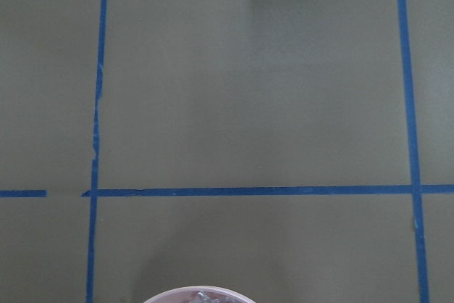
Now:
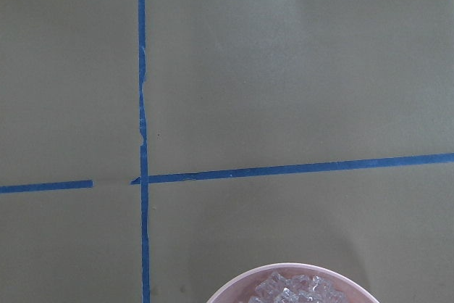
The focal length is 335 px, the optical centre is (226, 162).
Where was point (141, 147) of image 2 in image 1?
[93, 161]
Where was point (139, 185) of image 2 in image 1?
[89, 198]
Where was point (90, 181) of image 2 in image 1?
[44, 191]
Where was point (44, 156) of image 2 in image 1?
[4, 165]
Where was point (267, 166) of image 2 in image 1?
[208, 187]
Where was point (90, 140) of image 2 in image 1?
[47, 152]
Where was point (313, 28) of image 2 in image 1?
[261, 55]
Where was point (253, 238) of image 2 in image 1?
[190, 256]
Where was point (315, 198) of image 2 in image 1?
[251, 221]
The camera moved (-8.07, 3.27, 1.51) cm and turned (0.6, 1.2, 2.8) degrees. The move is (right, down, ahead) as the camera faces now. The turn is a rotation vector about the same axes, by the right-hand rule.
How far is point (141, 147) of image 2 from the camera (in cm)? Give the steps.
In image 1: (93, 161)
Lens distortion: small
Corrected for the turn = (93, 161) rotated by (-0.6, -1.2, -2.8) degrees = (85, 171)
Shift in x = 85 − 141 = -56 px
Pixels from centre = 85 − 226 = -141 px
Depth = (focal length × move right − pixels from centre × move ahead) ÷ shift = (335 × (-8.07) − (-141) × 1.51) ÷ (-56) = (-2703.45 − (-212.91)) ÷ (-56) = -2490.54 ÷ (-56) = 44.5 cm
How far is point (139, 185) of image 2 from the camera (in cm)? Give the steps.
In image 1: (89, 198)
Lens distortion: small
Corrected for the turn = (89, 198) rotated by (-0.6, -1.2, -2.8) degrees = (83, 209)
Shift in x = 83 − 139 = -56 px
Pixels from centre = 83 − 226 = -143 px
Depth = (focal length × move right − pixels from centre × move ahead) ÷ shift = (335 × (-8.07) − (-143) × 1.51) ÷ (-56) = (-2703.45 − (-215.93)) ÷ (-56) = -2487.52 ÷ (-56) = 44.4 cm
